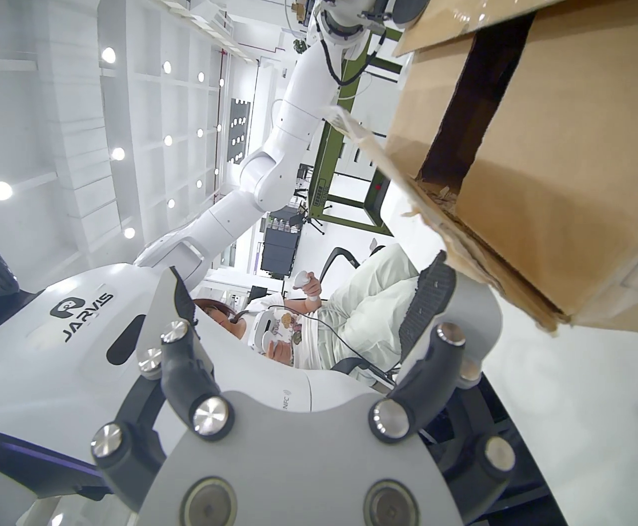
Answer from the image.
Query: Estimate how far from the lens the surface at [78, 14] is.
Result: 106in, roughly.
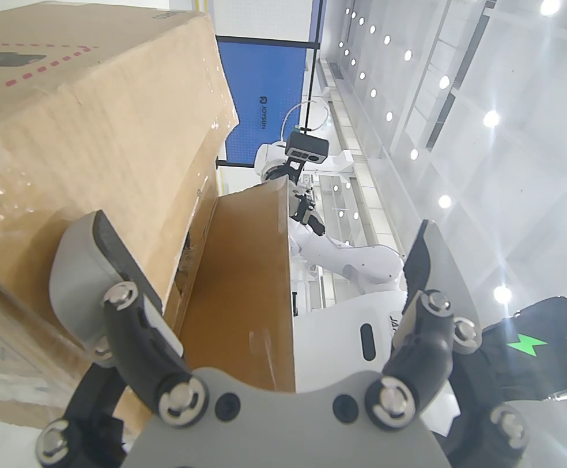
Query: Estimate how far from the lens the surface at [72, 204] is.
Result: 4in, roughly.
